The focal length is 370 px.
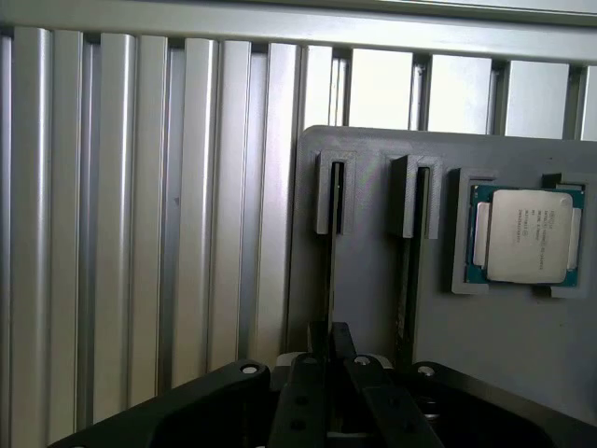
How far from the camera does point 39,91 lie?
6.90 inches

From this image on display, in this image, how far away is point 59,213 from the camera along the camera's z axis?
17.9cm

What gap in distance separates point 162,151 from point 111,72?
45 millimetres

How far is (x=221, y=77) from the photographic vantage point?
17.9 centimetres

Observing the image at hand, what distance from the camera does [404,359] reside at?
0.166m

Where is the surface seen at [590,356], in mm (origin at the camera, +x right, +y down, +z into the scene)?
(147, 64, 182)

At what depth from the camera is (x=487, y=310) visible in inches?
7.05

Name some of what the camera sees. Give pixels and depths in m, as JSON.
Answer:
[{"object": "square processor", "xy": [520, 234], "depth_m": 0.164}, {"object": "grey holder", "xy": [374, 279], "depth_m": 0.177}, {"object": "ram", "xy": [334, 244], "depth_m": 0.155}]

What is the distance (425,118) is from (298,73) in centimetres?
6.7

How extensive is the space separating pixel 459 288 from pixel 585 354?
0.079 m

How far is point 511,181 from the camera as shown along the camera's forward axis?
0.577ft

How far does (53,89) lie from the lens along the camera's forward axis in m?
0.176

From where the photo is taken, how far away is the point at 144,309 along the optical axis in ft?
0.599

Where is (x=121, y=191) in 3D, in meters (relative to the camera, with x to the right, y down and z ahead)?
(-0.086, -0.018, 0.180)

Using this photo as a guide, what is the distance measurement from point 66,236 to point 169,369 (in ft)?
0.274
